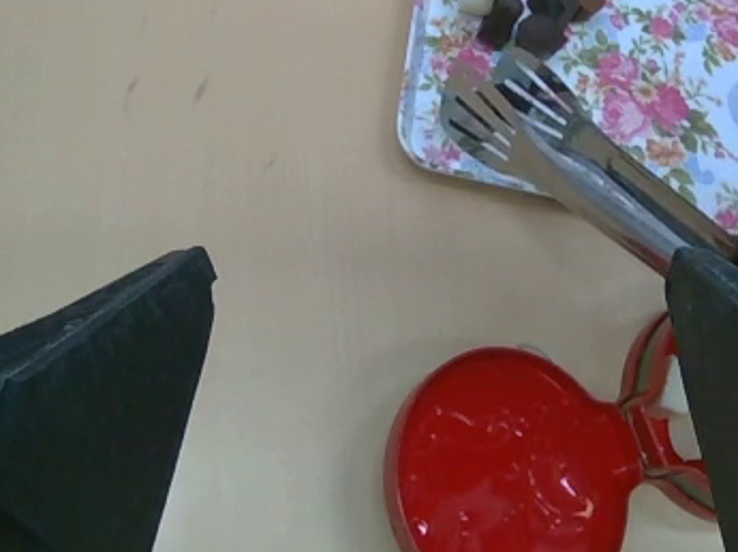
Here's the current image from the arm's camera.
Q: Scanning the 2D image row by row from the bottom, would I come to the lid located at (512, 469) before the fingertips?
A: Yes.
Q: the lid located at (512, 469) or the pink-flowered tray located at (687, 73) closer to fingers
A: That's the lid.
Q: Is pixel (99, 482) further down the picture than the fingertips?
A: Yes.
